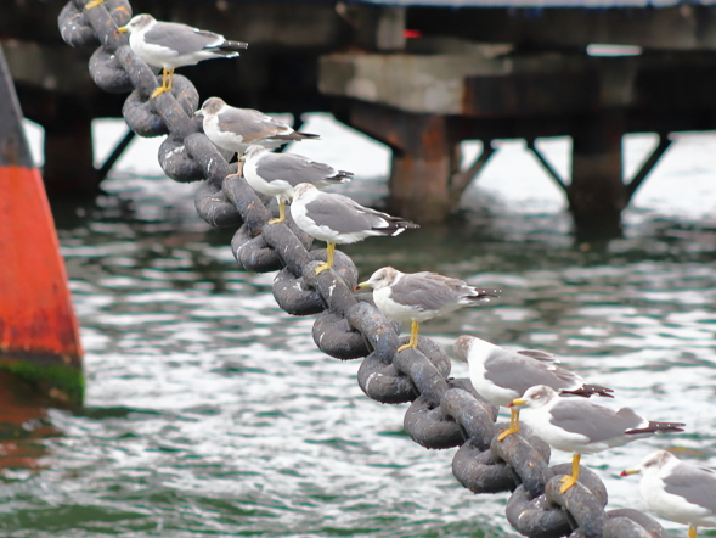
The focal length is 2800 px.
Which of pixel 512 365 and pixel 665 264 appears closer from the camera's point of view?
pixel 512 365

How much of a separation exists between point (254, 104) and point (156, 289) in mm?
13366

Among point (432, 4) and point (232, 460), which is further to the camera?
point (432, 4)

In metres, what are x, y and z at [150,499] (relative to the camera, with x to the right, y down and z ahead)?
(-1.72, 1.90, 23.14)

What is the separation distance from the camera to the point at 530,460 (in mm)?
9033

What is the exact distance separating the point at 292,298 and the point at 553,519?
269 centimetres

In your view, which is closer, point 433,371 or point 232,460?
point 433,371

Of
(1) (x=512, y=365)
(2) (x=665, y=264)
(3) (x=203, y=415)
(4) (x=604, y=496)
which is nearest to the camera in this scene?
(4) (x=604, y=496)

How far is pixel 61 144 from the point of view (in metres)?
51.8

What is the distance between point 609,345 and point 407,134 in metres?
12.6

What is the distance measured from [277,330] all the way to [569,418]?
24899 millimetres

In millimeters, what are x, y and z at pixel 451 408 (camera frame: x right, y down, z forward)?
(323, 480, 9659)

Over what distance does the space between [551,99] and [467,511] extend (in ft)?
76.5

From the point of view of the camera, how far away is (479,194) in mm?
56895

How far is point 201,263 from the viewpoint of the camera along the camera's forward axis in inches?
1678

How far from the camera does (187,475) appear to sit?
24357 mm

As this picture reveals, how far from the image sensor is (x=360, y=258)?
141 feet

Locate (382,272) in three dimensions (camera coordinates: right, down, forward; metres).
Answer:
(0.10, 0.01, 11.41)

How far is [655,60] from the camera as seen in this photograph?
47447mm

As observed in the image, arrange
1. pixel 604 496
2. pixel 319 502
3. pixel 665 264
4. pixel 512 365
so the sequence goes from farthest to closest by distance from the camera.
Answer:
pixel 665 264 > pixel 319 502 > pixel 512 365 > pixel 604 496

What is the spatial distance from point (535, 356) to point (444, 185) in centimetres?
3561

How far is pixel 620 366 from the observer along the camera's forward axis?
104 ft

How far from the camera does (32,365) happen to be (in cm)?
2754
